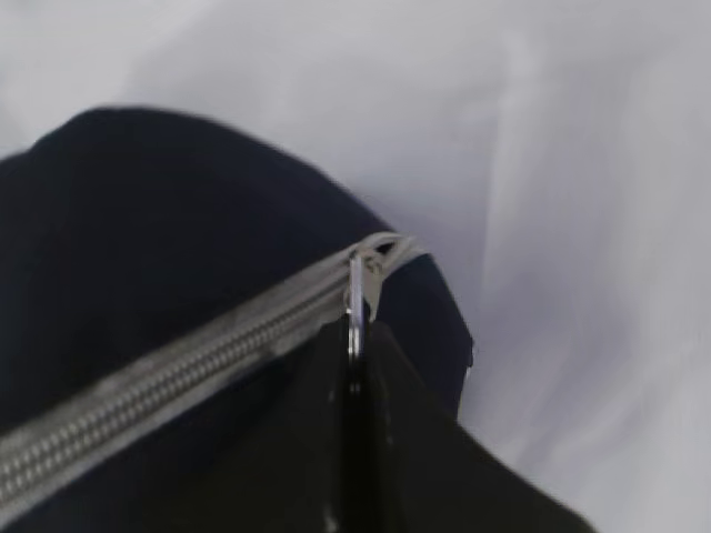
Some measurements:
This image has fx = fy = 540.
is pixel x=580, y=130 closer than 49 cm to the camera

Yes.

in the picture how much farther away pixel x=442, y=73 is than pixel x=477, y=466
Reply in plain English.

Estimated 24.9 cm.

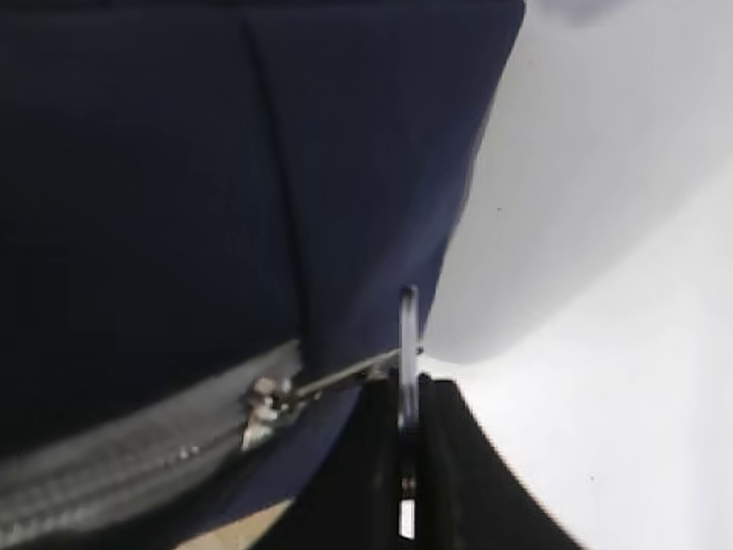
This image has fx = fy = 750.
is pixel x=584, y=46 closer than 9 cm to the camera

No.

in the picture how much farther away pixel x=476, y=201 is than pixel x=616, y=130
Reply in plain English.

Estimated 2.8 cm.

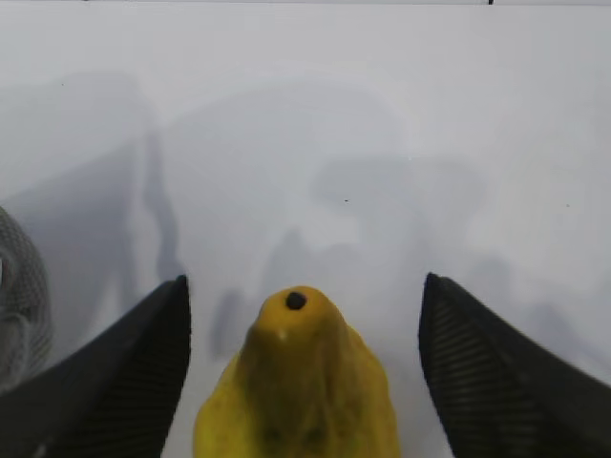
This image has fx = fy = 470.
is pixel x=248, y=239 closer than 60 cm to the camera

Yes.

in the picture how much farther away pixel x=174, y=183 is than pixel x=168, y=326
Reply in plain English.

Estimated 19.7 cm.

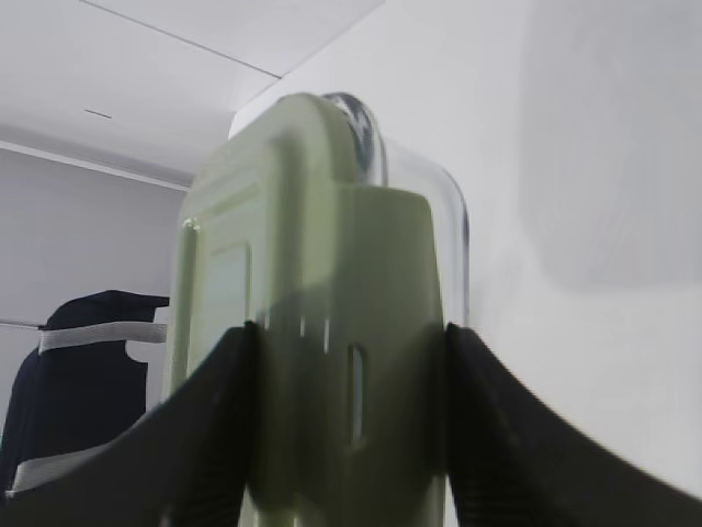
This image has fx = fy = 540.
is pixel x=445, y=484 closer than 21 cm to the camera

Yes.

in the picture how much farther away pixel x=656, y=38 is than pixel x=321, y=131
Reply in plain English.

Estimated 14.2 cm.

